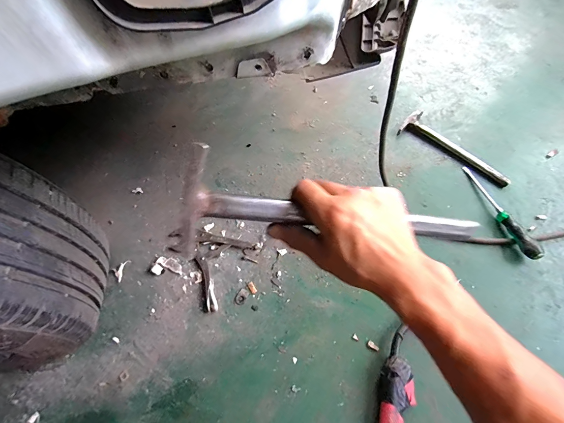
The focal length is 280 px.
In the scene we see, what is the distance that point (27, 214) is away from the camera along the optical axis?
337mm

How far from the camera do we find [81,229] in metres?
0.416

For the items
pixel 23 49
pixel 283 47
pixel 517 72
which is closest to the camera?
pixel 23 49

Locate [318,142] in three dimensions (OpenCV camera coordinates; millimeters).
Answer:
(105, -201, 824)

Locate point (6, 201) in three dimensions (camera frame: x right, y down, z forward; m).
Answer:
(-0.305, -0.011, 0.317)

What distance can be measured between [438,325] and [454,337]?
0.039 ft

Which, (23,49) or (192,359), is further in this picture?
(192,359)

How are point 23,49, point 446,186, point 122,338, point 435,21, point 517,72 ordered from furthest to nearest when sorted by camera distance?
point 435,21 > point 517,72 > point 446,186 > point 122,338 > point 23,49

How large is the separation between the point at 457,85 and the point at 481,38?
29.6 centimetres

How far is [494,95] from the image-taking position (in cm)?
88.7

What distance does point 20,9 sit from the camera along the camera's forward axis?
4.47 inches

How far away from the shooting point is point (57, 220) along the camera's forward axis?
372mm

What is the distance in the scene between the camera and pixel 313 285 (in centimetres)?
62.8

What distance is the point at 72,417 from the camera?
0.557m

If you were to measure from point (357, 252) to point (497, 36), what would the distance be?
125.0cm

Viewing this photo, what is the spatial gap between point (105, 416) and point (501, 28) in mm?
1632

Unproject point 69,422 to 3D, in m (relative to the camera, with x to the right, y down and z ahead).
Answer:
(-0.412, 0.410, 0.554)

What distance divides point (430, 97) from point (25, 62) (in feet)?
3.275

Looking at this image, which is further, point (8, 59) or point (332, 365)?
point (332, 365)

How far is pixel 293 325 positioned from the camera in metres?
0.595

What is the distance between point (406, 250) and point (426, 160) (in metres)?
0.640

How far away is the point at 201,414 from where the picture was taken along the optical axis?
21.16 inches

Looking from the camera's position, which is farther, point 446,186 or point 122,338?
point 446,186
